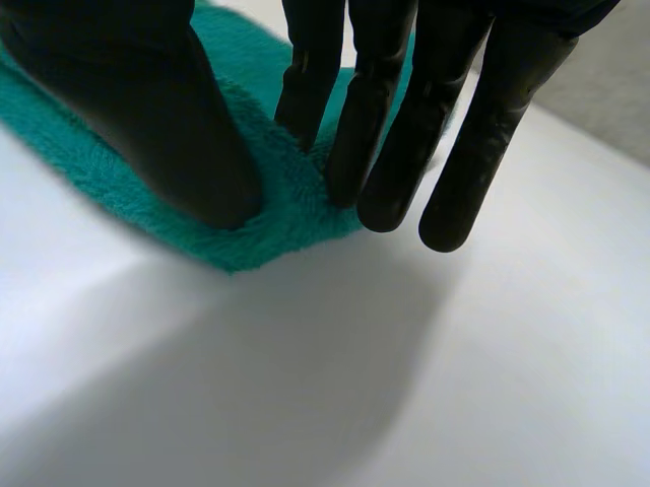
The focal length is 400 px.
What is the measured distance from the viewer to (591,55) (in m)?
0.522

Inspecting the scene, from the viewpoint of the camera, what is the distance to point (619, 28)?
498 millimetres

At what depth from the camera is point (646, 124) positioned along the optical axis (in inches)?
20.24

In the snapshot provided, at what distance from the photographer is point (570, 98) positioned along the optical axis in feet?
1.813

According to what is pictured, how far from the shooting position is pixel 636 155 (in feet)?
1.744

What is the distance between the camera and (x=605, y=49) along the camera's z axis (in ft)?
1.679

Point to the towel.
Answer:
(275, 217)
